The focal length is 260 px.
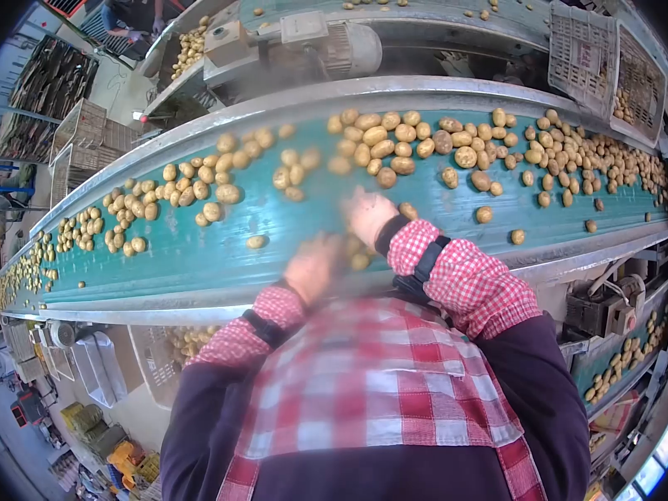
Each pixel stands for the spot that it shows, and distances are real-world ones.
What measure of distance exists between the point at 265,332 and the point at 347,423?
0.249m

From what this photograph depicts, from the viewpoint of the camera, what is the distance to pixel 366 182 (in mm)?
513

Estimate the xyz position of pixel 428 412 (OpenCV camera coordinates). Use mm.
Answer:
(73, 124, 159)

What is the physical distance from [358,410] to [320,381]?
0.146 feet

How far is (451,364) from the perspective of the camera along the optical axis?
19.6 cm

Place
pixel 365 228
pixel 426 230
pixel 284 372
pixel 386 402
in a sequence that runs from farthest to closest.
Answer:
pixel 365 228 → pixel 426 230 → pixel 284 372 → pixel 386 402

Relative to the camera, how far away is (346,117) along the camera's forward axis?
1.608 feet

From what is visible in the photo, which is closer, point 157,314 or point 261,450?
point 261,450

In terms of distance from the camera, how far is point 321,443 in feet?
0.499

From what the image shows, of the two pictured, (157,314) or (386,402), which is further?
(157,314)

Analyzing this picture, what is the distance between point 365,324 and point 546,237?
22.42 inches

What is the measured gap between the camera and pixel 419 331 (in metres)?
0.247

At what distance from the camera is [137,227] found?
58.2 cm

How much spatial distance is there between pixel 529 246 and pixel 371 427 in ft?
1.954

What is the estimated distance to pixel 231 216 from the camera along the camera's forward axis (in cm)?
56.4

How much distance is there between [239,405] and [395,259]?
0.901 ft

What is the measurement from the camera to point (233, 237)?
569 millimetres

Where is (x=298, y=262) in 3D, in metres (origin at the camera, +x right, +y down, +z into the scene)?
(-0.063, 0.021, 0.452)

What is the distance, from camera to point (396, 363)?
0.672ft

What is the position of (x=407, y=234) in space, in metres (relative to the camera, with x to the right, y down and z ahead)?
(0.105, -0.023, 0.357)

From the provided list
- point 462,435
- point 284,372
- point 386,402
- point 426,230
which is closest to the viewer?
point 462,435

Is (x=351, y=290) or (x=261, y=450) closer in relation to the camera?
(x=261, y=450)

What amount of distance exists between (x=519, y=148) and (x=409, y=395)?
0.623 meters
